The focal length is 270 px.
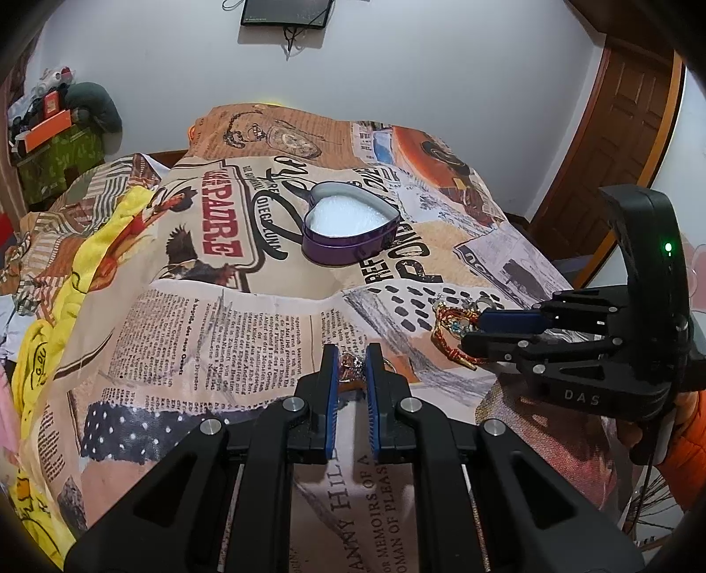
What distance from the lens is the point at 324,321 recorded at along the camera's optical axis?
0.20 meters

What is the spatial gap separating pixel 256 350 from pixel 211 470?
0.12m

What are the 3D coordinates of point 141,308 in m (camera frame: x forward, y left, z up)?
(0.165, 0.166, -0.019)

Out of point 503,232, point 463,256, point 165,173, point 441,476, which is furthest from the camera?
point 165,173

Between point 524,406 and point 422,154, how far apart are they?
0.71 metres

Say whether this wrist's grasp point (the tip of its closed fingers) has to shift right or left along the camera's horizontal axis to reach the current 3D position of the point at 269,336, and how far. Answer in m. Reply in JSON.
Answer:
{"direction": "left", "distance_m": 0.058}

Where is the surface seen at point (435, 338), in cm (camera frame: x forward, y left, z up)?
(18.1, -5.7, -3.8)

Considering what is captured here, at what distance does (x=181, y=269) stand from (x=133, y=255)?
94mm

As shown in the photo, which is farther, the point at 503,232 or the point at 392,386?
the point at 503,232

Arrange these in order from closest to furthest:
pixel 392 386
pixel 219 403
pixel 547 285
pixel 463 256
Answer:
1. pixel 392 386
2. pixel 219 403
3. pixel 463 256
4. pixel 547 285

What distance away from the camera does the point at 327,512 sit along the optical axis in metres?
0.09

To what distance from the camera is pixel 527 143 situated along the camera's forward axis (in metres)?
1.48

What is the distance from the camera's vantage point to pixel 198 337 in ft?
0.52

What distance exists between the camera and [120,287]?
197mm

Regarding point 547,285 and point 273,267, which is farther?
point 547,285

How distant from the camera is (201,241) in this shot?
22.6cm

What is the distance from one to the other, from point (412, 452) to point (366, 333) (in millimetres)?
109

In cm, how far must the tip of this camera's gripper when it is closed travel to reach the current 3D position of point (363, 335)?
4.3

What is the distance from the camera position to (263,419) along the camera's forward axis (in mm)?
72

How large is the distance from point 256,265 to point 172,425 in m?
0.16

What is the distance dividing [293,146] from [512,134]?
1.68 meters

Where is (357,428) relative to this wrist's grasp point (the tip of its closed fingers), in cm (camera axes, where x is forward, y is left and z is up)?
(-1.4, -0.2, -3.4)

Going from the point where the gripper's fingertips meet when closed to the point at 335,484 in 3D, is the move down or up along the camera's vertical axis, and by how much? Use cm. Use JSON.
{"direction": "down", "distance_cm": 5.7}

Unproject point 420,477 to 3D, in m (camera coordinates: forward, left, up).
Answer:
(0.055, -0.017, -0.049)

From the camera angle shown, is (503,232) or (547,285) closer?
(547,285)

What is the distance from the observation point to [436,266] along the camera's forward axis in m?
0.24

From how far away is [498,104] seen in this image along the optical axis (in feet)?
4.11
